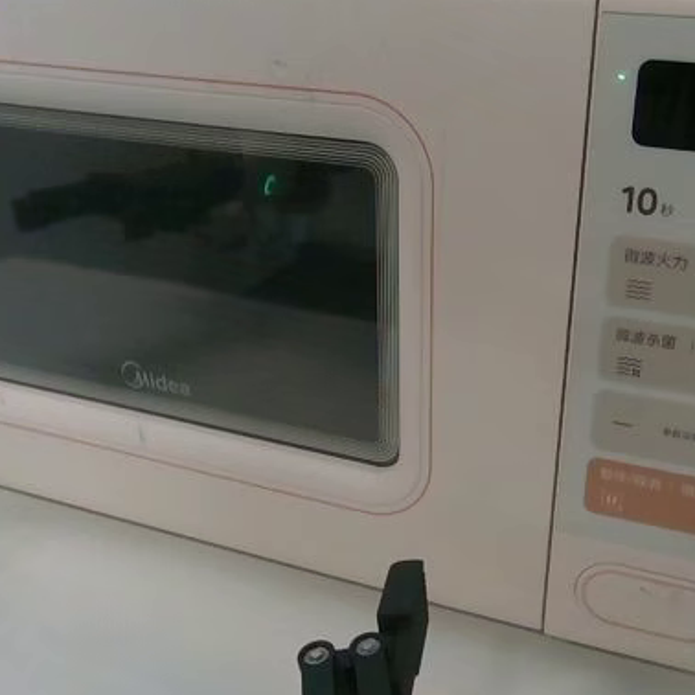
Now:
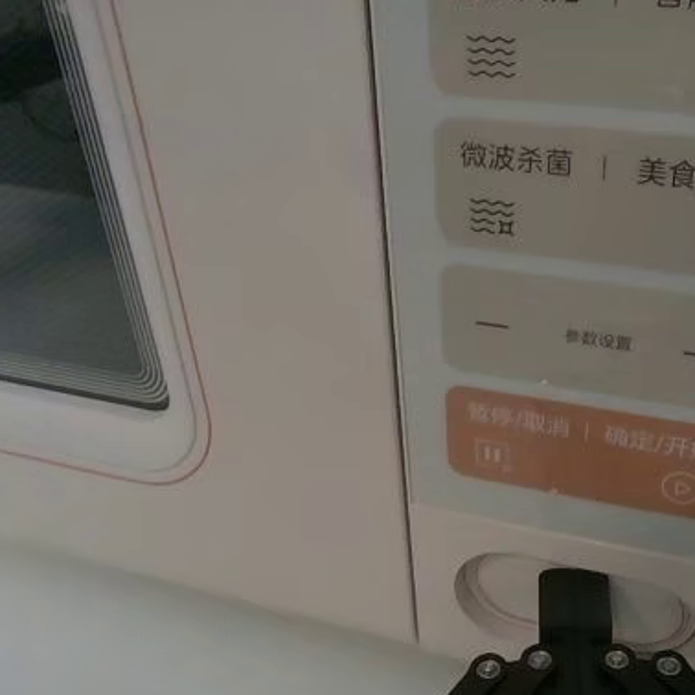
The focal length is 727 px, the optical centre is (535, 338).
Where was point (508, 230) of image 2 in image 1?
[637, 374]
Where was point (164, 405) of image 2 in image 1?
[392, 462]
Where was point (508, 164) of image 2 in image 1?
[641, 341]
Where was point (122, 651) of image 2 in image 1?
[333, 631]
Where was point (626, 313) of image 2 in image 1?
out of view
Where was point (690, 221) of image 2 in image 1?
out of view
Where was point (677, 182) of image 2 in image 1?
out of view
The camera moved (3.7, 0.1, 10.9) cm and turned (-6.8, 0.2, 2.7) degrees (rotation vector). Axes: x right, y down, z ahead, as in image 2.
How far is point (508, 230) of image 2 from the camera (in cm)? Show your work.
Match in image 1: (637, 374)
Lens distortion: small
Without the rotation = (637, 374) rotated by (6.8, -0.2, -2.7) degrees = (634, 283)
Shift in x = 634 - 508 = 126 px
Pixels from centre = 634 - 535 = 99 px
Depth = (focal length * move right - pixels from centre * move ahead) / shift = (727 * 3.7 - 99 * 10.9) / 126 = (2689.9 - 1079.1) / 126 = 1610.8 / 126 = 12.8 cm
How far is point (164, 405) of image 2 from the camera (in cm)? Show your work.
Match in image 1: (392, 462)
Lens distortion: small
Without the rotation = (392, 462) rotated by (6.8, -0.2, -2.7) degrees = (395, 381)
Shift in x = 395 - 164 = 231 px
Pixels from centre = 395 - 535 = -140 px
Depth = (focal length * move right - pixels from centre * move ahead) / shift = (727 * 3.7 - (-140) * 10.9) / 231 = (2689.9 - (-1526)) / 231 = 4215.9 / 231 = 18.3 cm
